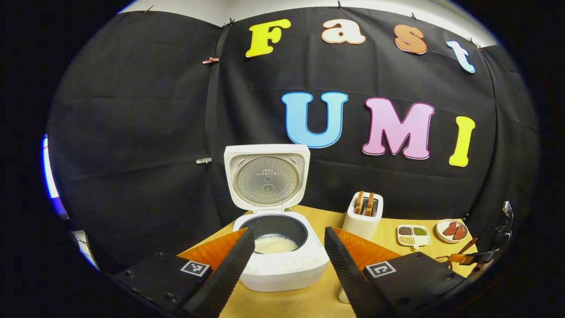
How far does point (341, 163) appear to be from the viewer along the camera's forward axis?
0.770 m

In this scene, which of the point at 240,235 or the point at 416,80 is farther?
the point at 416,80

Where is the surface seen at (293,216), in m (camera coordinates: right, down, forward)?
(0.034, 0.217, 0.516)

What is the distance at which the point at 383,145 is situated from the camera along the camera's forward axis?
67.2 cm

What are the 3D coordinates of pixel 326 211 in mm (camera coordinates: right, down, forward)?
(225, 308, 801)

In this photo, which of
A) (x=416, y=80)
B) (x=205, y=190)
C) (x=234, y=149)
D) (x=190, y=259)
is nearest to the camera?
(x=190, y=259)

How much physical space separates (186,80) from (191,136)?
40.4 cm

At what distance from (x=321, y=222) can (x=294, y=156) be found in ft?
1.442

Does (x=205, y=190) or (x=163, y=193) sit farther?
(x=205, y=190)

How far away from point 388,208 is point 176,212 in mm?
1233

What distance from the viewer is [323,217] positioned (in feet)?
2.421

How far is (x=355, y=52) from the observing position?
1.959 feet

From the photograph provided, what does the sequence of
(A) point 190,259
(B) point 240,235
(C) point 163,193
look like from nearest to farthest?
1. (A) point 190,259
2. (B) point 240,235
3. (C) point 163,193

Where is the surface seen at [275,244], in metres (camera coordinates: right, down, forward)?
(-0.025, 0.320, 0.483)

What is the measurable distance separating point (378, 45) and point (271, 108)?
70.6 cm

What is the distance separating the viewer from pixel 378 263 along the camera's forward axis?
66 mm

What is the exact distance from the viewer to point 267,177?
0.486 m

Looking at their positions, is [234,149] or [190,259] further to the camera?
[234,149]

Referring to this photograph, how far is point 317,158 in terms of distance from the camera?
803 millimetres

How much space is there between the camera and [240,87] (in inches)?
33.69

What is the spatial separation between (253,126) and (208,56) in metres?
0.664

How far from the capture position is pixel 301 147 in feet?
1.514

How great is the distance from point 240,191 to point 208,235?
865mm
